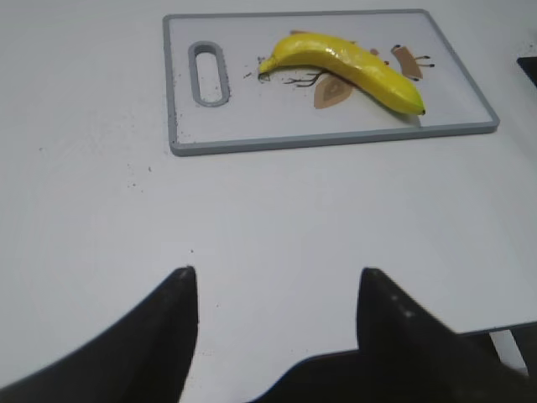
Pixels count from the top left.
Shift needed to aim at the plastic banana located at (332, 54), excluding any forward motion? [centimeters] Round it. Answer in JSON. Count right and down as positive.

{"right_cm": 6, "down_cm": -5}

how far forward along the gripper's pointing direction is the plastic banana located at (332, 54) relative to the finger tips
[centimeters] Round it. Answer in JSON.

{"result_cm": 39}

From the wrist camera view, how far is the cutting board located at (224, 109) from the fingertips? [centimeters] Round it. Answer in JSON.

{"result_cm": 35}

